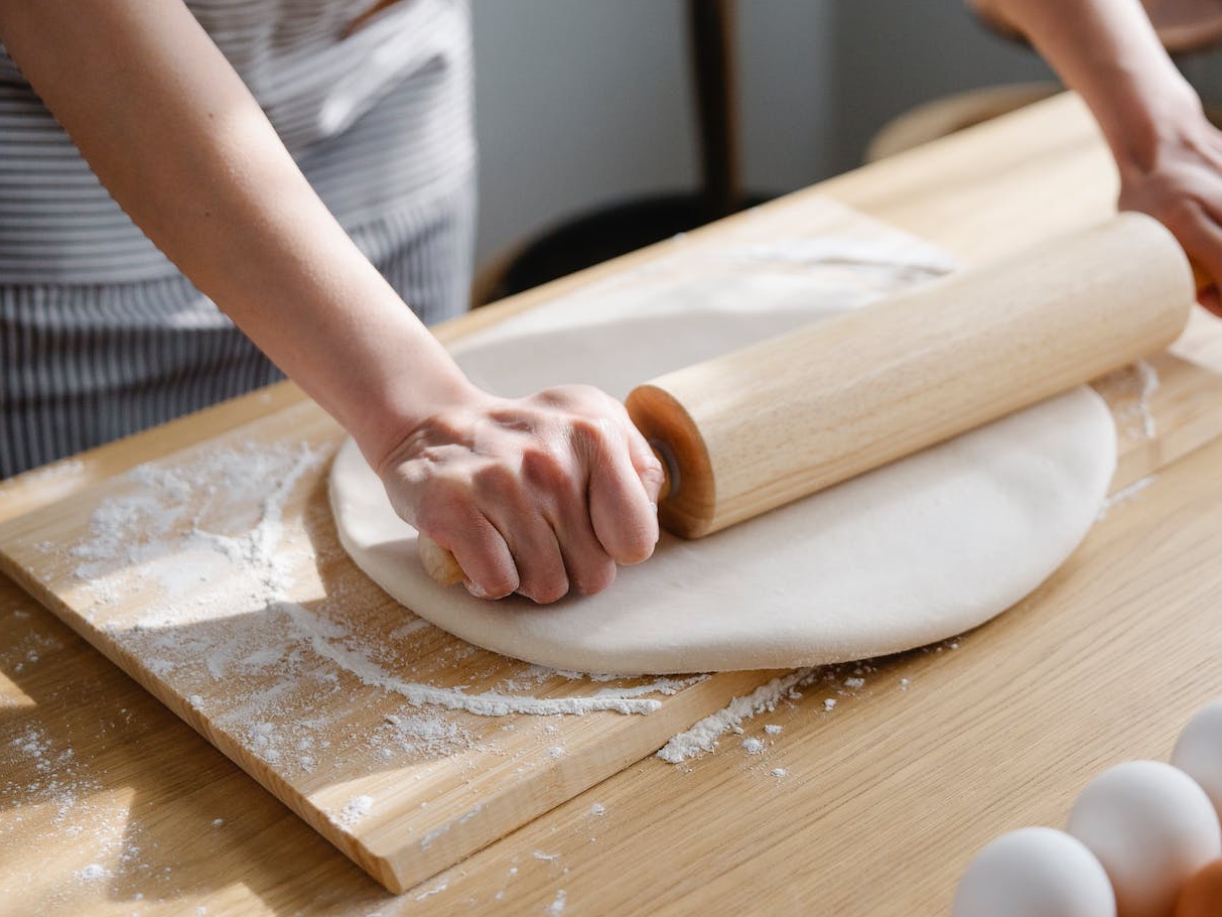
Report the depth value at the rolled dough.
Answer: It's roughly 87.6 centimetres from the lens.
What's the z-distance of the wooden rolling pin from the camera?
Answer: The camera is 91.1 centimetres from the wooden rolling pin.
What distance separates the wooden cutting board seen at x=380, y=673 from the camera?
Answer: Maybe 83.4 centimetres.
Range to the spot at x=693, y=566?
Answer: Roughly 87.3 centimetres from the viewpoint.
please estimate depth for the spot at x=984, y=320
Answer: Around 93.9 centimetres.
